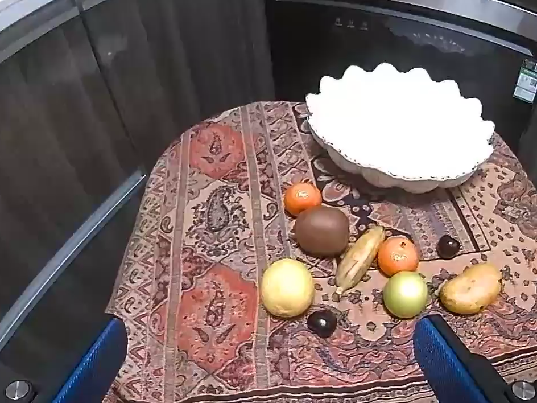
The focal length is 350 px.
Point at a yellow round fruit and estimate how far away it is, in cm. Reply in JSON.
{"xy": [288, 288], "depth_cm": 33.3}
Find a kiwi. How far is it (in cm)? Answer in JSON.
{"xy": [319, 229], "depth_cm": 37.9}
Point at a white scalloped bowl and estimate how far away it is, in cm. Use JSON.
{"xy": [399, 129], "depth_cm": 53.1}
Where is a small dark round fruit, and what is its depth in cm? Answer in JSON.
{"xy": [446, 247], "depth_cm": 37.7}
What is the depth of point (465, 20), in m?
0.478
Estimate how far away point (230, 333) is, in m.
0.352
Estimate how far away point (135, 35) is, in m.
0.488
